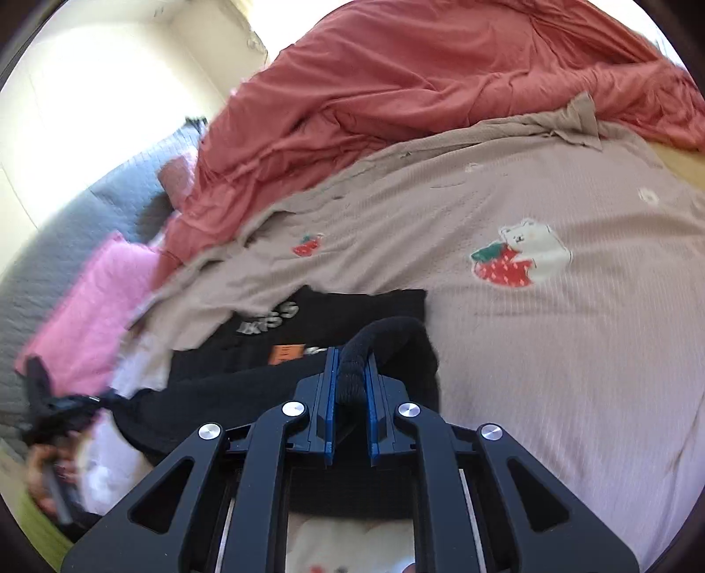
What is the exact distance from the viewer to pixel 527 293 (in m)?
0.186

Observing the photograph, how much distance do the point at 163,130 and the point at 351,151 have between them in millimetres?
1647

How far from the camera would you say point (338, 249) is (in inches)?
14.34

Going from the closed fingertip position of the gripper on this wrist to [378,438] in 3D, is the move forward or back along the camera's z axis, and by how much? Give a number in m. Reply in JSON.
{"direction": "back", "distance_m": 0.062}

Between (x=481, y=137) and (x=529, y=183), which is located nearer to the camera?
(x=529, y=183)

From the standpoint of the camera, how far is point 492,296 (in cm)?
20.4

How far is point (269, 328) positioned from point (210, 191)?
48.3 centimetres

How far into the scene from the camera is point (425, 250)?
28.2cm

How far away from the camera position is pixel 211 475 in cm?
4.8

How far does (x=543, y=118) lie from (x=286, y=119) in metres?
0.502

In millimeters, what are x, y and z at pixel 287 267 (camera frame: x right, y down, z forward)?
(-92, -33, 393)

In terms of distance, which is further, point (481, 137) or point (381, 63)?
point (381, 63)

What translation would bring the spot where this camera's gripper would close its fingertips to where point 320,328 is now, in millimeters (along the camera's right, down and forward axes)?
(-31, 3, 146)

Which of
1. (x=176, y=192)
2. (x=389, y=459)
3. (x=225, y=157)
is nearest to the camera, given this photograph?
(x=389, y=459)

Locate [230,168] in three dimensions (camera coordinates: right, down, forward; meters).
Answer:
(-0.295, -0.302, 0.575)

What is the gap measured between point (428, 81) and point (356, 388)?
0.569 m

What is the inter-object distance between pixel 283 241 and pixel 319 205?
0.099 meters

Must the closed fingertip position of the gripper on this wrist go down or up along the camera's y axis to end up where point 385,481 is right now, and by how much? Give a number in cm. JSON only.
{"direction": "down", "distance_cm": 6.4}

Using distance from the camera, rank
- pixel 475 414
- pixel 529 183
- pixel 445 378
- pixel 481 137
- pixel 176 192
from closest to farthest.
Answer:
pixel 475 414 < pixel 445 378 < pixel 529 183 < pixel 481 137 < pixel 176 192

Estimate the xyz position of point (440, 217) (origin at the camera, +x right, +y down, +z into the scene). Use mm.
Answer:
(110, -88, 308)

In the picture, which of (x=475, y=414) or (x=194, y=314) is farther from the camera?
(x=194, y=314)

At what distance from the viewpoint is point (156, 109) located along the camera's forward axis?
1.222 m

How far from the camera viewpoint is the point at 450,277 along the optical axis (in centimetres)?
24.4

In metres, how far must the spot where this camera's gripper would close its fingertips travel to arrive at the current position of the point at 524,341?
0.132

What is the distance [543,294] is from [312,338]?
220 millimetres

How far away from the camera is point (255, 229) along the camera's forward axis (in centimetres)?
54.1

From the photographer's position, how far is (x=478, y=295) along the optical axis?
0.213 metres
